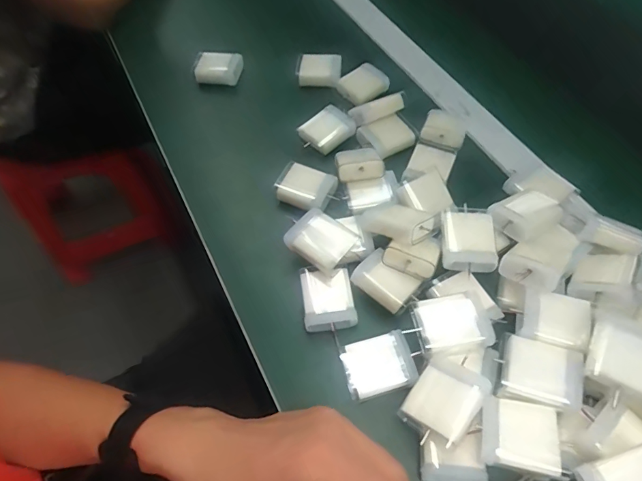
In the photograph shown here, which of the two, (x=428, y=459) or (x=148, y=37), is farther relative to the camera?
(x=148, y=37)

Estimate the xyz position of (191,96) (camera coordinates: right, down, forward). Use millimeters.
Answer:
(-159, -177, 506)

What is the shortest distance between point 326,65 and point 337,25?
0.32 metres

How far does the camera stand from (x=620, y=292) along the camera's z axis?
311mm

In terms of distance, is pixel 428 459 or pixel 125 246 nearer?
pixel 428 459

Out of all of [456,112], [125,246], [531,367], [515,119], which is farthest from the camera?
[125,246]

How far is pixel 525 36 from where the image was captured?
2.577 ft

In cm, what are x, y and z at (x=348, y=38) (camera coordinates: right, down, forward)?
(4.9, -35.9, 73.2)

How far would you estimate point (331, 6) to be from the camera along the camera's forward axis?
2.283ft

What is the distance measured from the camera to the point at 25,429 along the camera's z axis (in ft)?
1.06

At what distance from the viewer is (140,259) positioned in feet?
4.38

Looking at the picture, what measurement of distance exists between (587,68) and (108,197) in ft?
3.89

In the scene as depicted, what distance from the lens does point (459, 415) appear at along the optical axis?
0.856 ft

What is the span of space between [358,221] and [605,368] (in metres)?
0.21

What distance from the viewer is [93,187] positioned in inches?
42.71

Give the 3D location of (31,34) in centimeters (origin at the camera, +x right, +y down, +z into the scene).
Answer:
(-49.3, -35.0, 70.0)

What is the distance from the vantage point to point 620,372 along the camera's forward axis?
0.27 meters

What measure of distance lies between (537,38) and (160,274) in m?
1.25

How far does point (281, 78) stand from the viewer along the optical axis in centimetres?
51.4

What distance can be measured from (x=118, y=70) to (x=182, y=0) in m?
0.22

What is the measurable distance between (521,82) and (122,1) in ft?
2.47

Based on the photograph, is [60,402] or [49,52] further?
[49,52]

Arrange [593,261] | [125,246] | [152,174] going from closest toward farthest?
1. [593,261]
2. [152,174]
3. [125,246]
